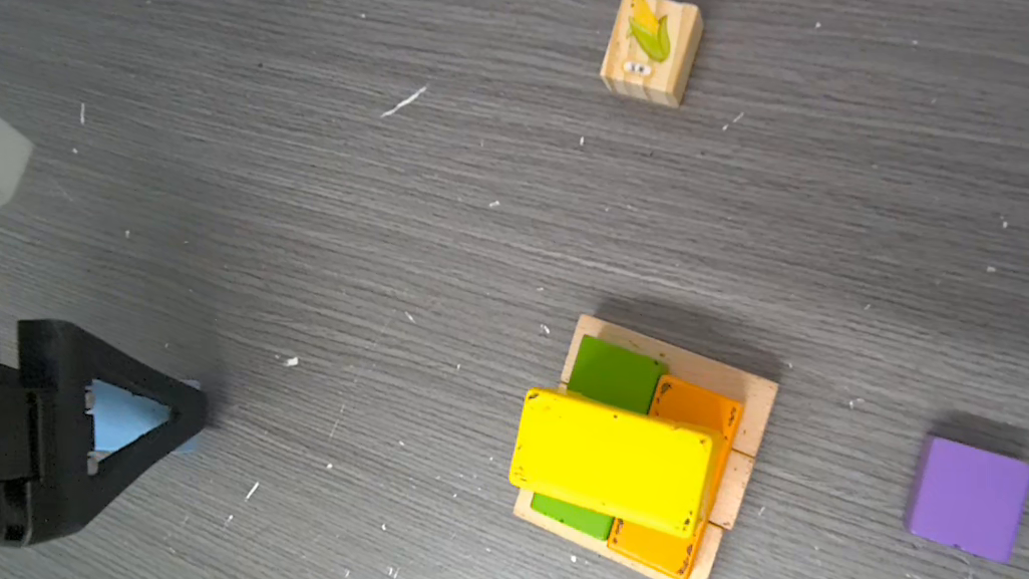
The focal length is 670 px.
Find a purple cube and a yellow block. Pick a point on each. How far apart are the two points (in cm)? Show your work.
Purple cube: at (974, 486), depth ≈ 20.9 cm
Yellow block: at (613, 461), depth ≈ 19.6 cm
Offset across the image ≈ 11.3 cm
Depth offset = 20.9 - 19.6 = 1.3 cm
Straight-line distance = √(offset across the image² + depth offset²) = √(11.3² + 1.3²) = 11.4 cm
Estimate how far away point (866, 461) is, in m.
0.23
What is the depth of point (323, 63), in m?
0.30
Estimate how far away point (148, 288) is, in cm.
32.5
